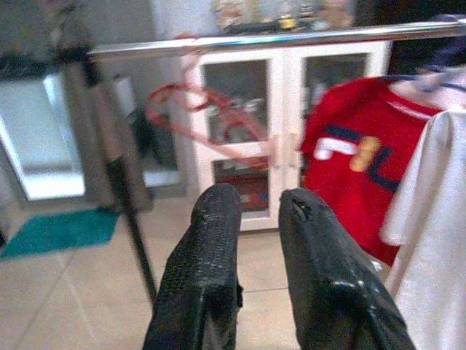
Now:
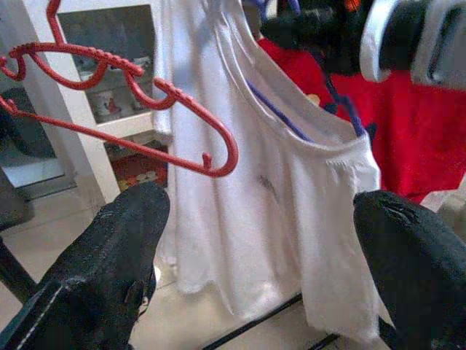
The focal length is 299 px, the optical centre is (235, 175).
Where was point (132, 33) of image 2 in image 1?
[249, 82]
